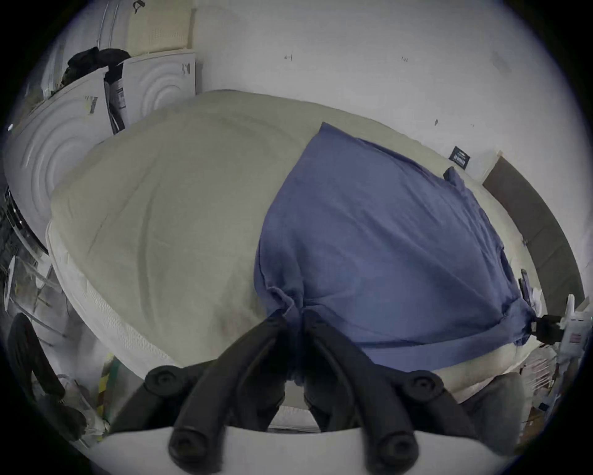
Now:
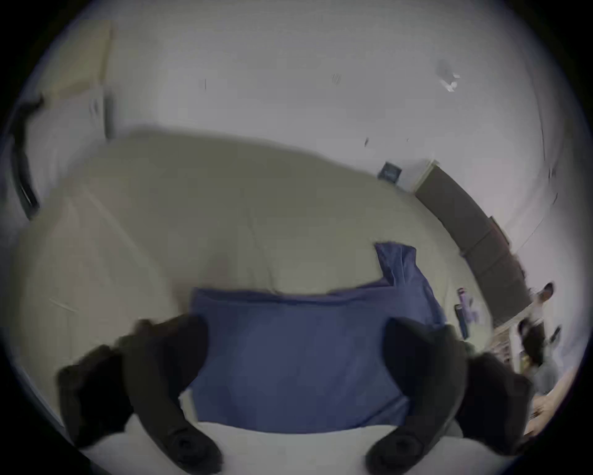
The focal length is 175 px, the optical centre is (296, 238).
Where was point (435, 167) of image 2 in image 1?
[500, 158]
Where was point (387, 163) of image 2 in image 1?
[457, 148]
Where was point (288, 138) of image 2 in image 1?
[367, 113]
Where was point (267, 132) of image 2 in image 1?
[348, 107]
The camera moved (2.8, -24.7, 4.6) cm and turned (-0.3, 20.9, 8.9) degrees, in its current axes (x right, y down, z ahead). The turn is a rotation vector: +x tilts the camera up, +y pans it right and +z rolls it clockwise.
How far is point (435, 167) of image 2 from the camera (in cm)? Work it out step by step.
In image 1: (500, 158)
Lens distortion: too large to triangulate
Estimated depth ≈ 95.4 cm
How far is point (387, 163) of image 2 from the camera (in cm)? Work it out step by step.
In image 1: (457, 148)
Lens distortion: too large to triangulate
Estimated depth ≈ 105.3 cm
